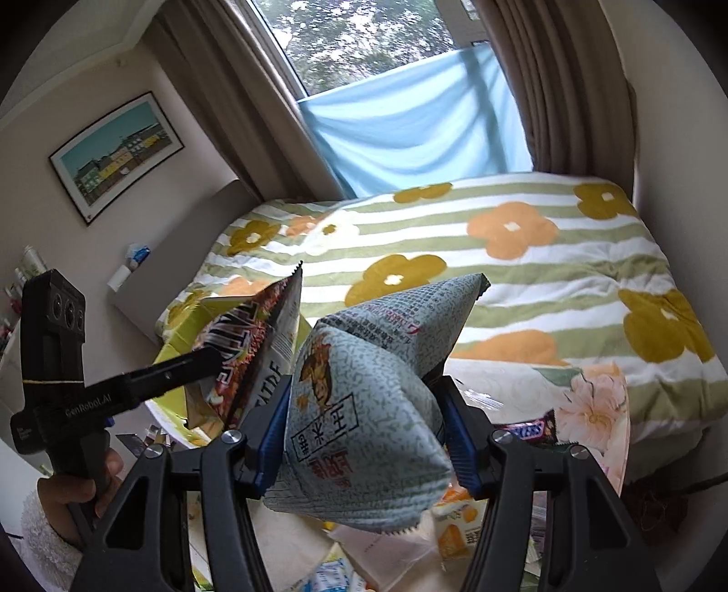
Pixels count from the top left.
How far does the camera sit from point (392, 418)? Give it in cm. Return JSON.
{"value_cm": 6.7}
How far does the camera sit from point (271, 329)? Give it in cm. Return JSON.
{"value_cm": 17.6}
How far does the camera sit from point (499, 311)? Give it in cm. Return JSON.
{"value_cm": 59.9}
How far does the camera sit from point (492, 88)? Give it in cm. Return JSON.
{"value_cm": 85.6}
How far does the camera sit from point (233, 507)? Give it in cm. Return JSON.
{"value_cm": 4.8}
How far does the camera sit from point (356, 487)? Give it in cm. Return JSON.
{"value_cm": 7.2}
